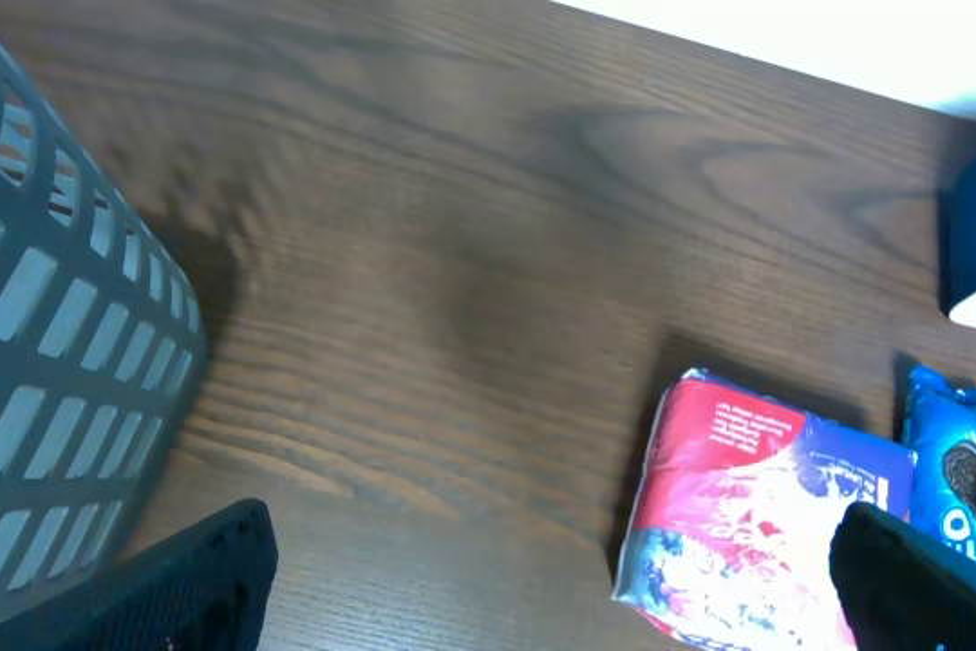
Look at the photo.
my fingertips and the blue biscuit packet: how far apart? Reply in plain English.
The Euclidean distance from the gripper fingertips to the blue biscuit packet is 13.2 in.
